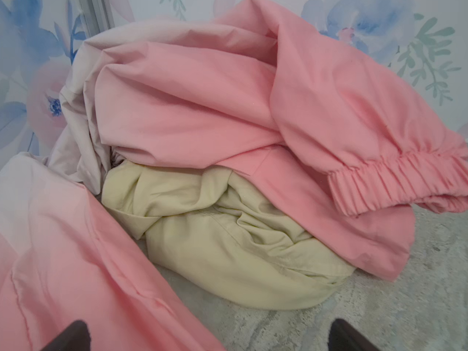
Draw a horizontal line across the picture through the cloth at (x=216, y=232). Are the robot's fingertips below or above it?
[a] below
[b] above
[a]
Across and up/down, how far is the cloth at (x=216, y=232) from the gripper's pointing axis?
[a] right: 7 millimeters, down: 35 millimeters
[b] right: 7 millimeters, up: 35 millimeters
[a]
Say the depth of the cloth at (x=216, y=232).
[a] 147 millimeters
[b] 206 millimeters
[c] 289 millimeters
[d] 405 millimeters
[b]
